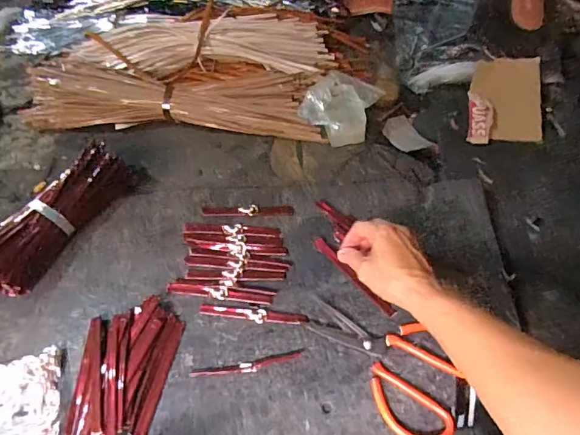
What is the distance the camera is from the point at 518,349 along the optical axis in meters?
0.358

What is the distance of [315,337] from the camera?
588 mm

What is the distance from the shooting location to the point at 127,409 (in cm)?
53.7

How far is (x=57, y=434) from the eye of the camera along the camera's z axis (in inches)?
20.95

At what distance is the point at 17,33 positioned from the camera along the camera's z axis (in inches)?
39.26

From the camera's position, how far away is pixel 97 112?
2.735ft

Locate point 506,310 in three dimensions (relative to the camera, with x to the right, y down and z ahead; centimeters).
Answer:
(27.3, 11.8, 58.1)

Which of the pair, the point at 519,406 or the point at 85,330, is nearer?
the point at 519,406

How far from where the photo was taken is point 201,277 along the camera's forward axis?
63.6 cm

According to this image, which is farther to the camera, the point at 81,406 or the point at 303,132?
the point at 303,132

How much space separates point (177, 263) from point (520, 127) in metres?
0.596

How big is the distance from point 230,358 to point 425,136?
0.503 metres

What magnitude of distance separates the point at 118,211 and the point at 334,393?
16.03 inches

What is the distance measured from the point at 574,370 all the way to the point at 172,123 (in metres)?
0.691

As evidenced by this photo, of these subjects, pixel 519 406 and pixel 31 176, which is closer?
pixel 519 406

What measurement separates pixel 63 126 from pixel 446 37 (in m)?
0.710

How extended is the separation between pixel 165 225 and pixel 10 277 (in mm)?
216

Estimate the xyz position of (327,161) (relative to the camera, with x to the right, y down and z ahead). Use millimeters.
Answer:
(62, -91, 752)

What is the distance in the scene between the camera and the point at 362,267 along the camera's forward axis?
519 mm

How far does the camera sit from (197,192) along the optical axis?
711 millimetres

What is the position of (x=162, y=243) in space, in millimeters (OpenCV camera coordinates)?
(-184, 38, 662)

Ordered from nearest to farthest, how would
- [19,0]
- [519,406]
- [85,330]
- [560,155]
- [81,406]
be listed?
[519,406], [81,406], [85,330], [560,155], [19,0]

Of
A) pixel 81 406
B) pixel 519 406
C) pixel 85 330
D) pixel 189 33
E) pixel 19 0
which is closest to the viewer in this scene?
pixel 519 406
